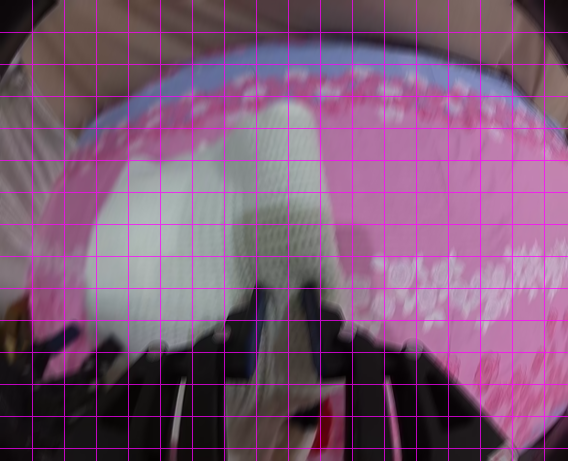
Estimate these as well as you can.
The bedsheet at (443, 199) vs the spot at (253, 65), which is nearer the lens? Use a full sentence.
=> Weighing the bedsheet at (443, 199) against the spot at (253, 65) for camera distance, the nearer is the bedsheet at (443, 199).
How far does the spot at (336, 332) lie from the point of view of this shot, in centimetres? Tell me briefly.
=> The depth at the spot at (336, 332) is 7.9 centimetres.
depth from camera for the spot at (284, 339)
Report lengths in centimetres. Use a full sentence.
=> The distance between the lens and the spot at (284, 339) is 10.3 centimetres.
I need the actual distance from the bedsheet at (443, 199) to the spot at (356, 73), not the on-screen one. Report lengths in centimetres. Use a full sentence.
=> The vector from the bedsheet at (443, 199) to the spot at (356, 73) has a length of 23.7 centimetres.
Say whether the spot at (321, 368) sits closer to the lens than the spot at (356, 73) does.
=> Yes.
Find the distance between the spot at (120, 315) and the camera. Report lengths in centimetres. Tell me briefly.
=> The depth at the spot at (120, 315) is 11.7 centimetres.
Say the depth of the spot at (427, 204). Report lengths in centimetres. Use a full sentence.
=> The camera sees the spot at (427, 204) at a depth of 16.8 centimetres.
